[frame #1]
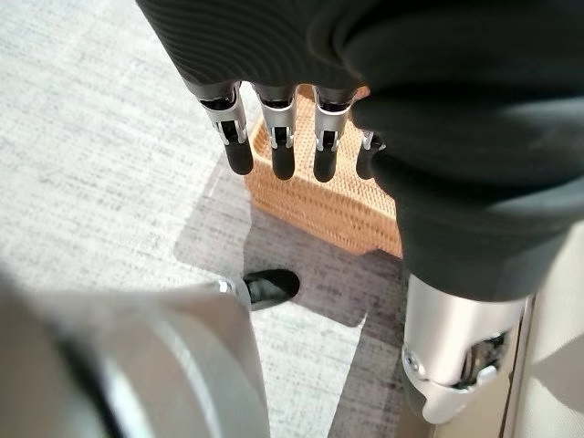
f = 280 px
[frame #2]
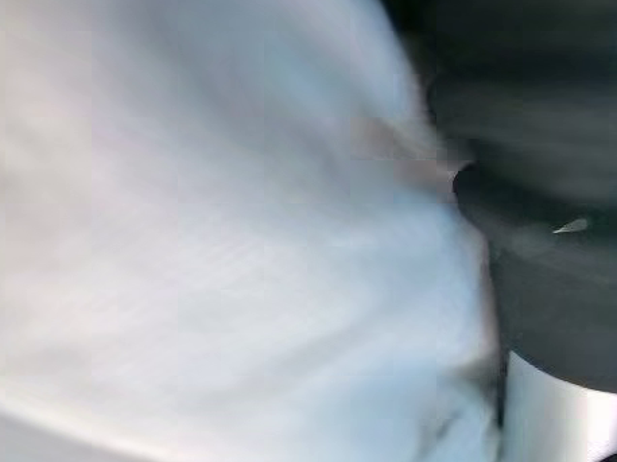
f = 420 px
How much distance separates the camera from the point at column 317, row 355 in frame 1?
Looks like 555 mm.
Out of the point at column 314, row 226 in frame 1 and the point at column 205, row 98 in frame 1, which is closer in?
The point at column 205, row 98 in frame 1, I think.
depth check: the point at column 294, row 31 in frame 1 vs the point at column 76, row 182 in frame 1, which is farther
That's the point at column 76, row 182 in frame 1.
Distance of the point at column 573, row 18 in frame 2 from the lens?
Depth: 102 mm.
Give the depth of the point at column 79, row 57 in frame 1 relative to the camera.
Approximately 582 mm.
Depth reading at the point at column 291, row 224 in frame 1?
It's about 599 mm away.
